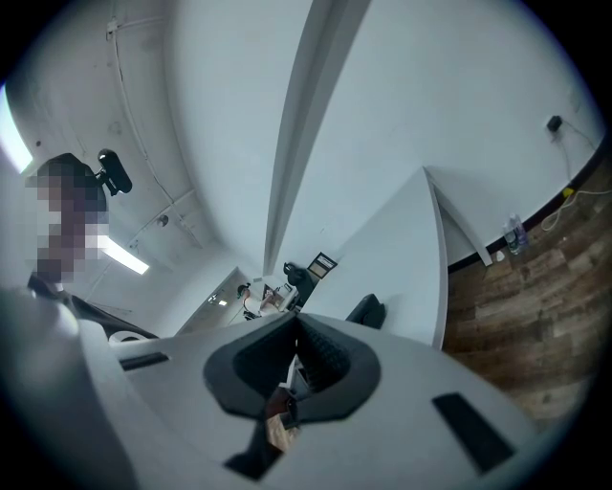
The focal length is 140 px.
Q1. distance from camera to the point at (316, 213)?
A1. Along the camera's viewing axis, the point at (316, 213) is 111.4 centimeters out.

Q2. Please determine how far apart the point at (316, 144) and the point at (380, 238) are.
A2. As the crow flies, the point at (316, 144) to the point at (380, 238) is 61.8 centimeters.

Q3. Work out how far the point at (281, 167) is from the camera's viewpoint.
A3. Relative to the camera, the point at (281, 167) sits at a depth of 89.4 centimeters.

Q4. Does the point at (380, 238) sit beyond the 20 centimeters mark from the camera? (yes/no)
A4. yes

